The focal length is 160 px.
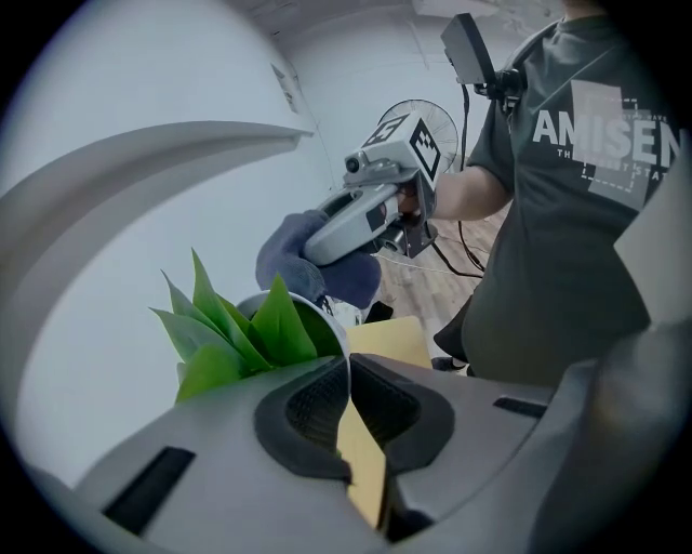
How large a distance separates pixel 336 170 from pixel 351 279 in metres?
2.500

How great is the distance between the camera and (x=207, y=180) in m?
0.454

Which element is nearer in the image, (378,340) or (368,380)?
(368,380)

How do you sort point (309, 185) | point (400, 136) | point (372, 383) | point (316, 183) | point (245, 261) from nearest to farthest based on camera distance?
point (372, 383) < point (400, 136) < point (245, 261) < point (309, 185) < point (316, 183)

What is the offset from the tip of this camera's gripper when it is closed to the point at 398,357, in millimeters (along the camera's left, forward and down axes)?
(-137, 308, 176)

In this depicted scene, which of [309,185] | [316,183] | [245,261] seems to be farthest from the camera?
[316,183]

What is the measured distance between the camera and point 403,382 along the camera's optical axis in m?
0.064

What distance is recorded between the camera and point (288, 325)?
3.87 inches

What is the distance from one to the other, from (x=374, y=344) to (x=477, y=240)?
73.37 inches

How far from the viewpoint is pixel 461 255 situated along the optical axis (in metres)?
1.479

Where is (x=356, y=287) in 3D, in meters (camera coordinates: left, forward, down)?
(-0.009, 0.155, 0.011)

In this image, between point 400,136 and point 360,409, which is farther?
point 400,136

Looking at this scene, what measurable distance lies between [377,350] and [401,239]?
0.378 m

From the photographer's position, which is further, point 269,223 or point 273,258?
point 269,223

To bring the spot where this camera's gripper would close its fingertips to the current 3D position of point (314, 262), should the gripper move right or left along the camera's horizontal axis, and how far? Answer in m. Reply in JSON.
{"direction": "left", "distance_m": 0.034}

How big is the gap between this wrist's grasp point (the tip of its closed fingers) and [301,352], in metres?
0.040

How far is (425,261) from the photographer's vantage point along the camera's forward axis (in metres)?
1.588

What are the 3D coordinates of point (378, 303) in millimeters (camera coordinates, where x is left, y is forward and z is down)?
(-283, 1406, 241)

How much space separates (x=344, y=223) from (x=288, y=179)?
136.8 centimetres

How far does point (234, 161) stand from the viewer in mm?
598

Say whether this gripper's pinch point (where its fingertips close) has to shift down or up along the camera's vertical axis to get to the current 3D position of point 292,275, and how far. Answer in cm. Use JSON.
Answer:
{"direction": "up", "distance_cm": 5.4}

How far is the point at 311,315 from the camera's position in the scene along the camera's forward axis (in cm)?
11.6

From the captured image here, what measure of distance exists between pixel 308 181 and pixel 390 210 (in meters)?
1.872

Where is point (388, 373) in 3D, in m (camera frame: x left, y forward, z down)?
(-0.022, 0.076, 0.051)

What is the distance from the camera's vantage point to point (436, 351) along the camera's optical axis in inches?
39.51

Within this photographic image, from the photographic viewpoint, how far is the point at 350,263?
0.488 ft

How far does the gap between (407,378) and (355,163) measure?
195 millimetres
